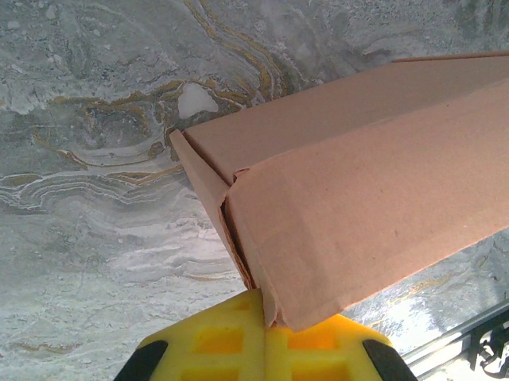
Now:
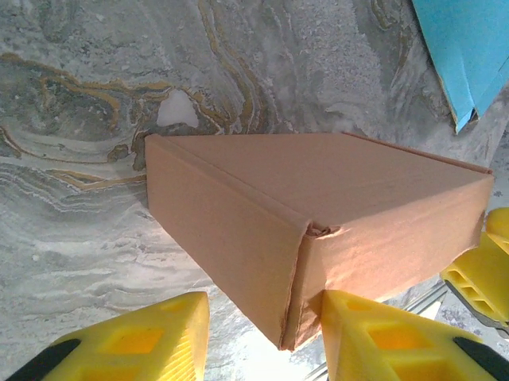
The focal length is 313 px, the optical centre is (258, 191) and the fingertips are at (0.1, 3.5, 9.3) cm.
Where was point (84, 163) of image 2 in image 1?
[132, 163]
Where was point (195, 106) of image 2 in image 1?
[210, 93]
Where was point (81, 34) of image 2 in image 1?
[98, 65]
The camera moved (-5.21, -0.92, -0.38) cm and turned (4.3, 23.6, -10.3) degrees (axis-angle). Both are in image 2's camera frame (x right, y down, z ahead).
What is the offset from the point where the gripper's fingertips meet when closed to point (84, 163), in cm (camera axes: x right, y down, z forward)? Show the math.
Match in image 1: (132, 163)
Lens distortion: small
With the camera's turn undone = (132, 163) rotated by (-4.3, -23.6, 10.3) degrees = (-50, 139)
Shift in x = -50 - 84 = -134 px
Pixels from centre = -50 - 258 = -308 px
Depth = (focal length * move right - pixels from centre * move ahead) / shift = (313 * (-5.21) - (-308) * (-0.38)) / (-134) = (-1630.73 - 117.04) / (-134) = -1747.77 / (-134) = 13.0 cm
Right of the camera = (x - centre x) * depth / focal length = (84 - 258) * 13.0 / 313 = -7.2 cm
Down from the camera = (y - centre y) * depth / focal length = (163 - 191) * 13.0 / 313 = -1.2 cm
Offset = (right, down, depth) - fingertips = (-7.2, -1.2, 13.0) - (0.1, 3.5, 9.3) = (-7.3, -4.7, 3.7) cm
Between the fingers? no
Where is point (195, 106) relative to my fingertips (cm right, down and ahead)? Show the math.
Match in image 1: (210, 93)
Lens distortion: small
With the camera's turn undone = (210, 93) rotated by (-4.3, -23.6, 10.3) degrees = (84, 85)
Shift in x = 84 - 195 = -111 px
Pixels from centre = 84 - 258 = -174 px
Depth = (focal length * move right - pixels from centre * move ahead) / shift = (313 * (-5.21) - (-174) * (-0.38)) / (-111) = (-1630.73 - 66.12) / (-111) = -1696.85 / (-111) = 15.3 cm
Right of the camera = (x - centre x) * depth / focal length = (195 - 258) * 15.3 / 313 = -3.1 cm
Down from the camera = (y - centre y) * depth / focal length = (106 - 191) * 15.3 / 313 = -4.2 cm
Offset = (right, down, depth) - fingertips = (-3.1, -4.2, 15.3) - (0.1, 3.5, 9.3) = (-3.2, -7.7, 6.0) cm
Between the fingers? no
